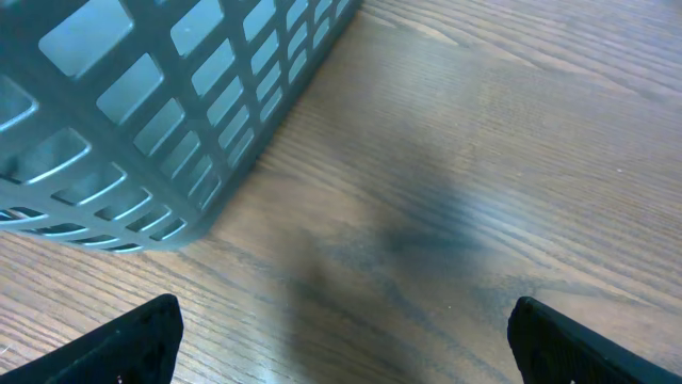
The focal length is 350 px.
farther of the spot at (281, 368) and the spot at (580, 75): spot at (580, 75)
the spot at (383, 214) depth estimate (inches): 9.5
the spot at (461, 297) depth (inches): 8.7
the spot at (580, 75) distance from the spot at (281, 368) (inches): 13.1
